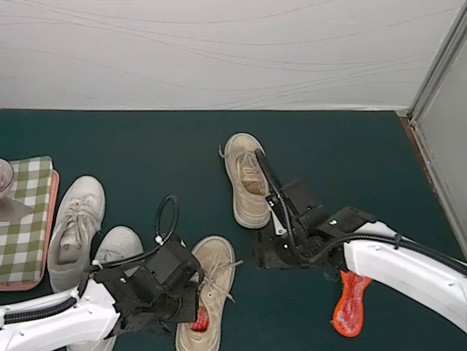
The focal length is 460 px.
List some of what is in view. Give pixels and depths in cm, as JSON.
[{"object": "green checkered cloth", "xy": [16, 251], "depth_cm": 97.3}]
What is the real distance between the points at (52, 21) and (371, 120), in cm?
85.0
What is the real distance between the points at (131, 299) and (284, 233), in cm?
28.5
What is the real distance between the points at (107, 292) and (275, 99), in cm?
79.9
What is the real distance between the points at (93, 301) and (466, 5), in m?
0.996
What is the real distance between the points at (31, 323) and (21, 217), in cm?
56.2
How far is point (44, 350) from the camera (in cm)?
51.3
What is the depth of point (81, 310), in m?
0.551
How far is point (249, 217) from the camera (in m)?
0.991
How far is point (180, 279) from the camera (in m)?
0.671
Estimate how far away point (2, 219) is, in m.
1.013
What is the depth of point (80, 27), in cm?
105.4
